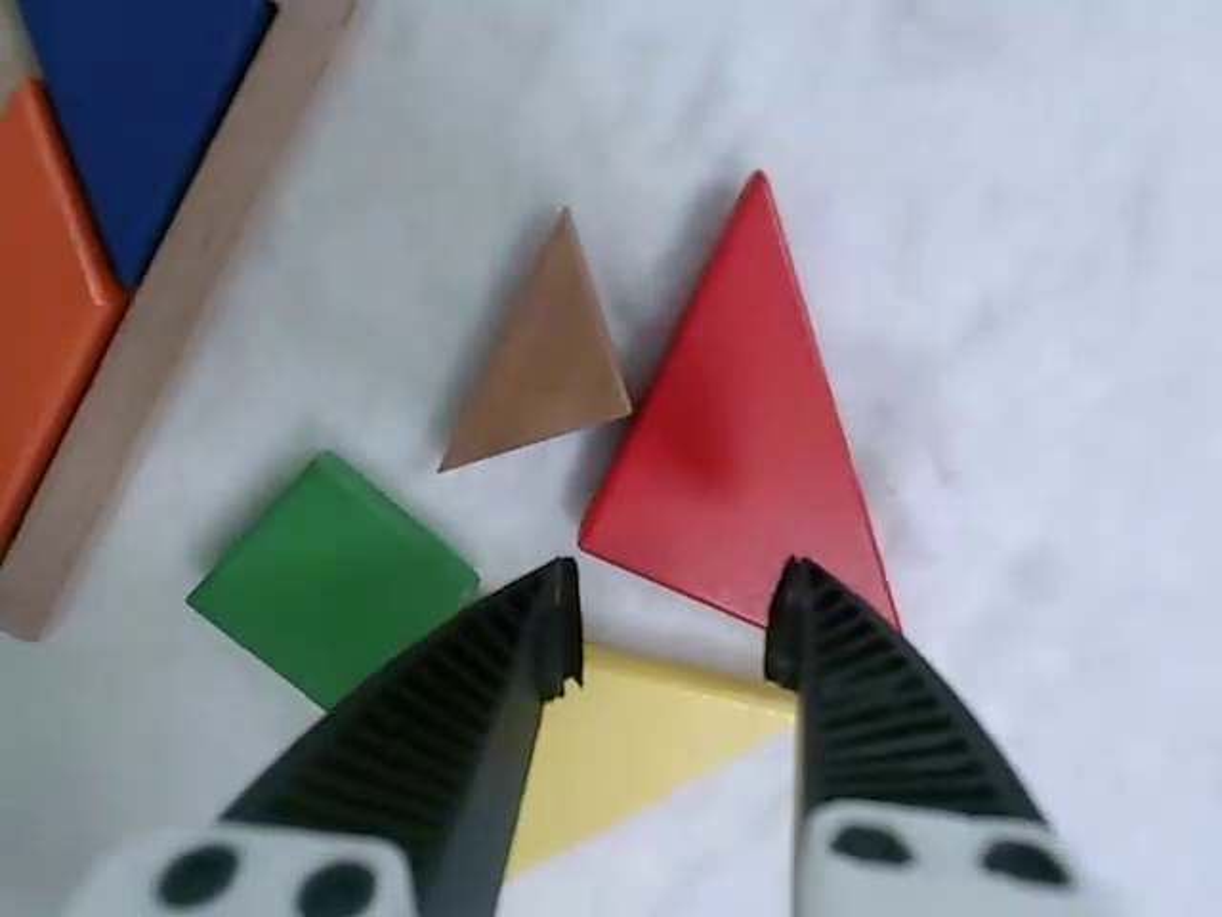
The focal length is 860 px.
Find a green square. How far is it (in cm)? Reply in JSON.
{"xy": [337, 574], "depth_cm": 14.2}
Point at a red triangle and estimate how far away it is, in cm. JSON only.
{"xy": [736, 440], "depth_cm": 13.9}
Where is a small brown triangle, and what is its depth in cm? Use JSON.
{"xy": [541, 362], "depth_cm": 13.5}
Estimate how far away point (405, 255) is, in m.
0.139
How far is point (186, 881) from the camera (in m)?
0.070
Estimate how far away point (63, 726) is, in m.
0.157
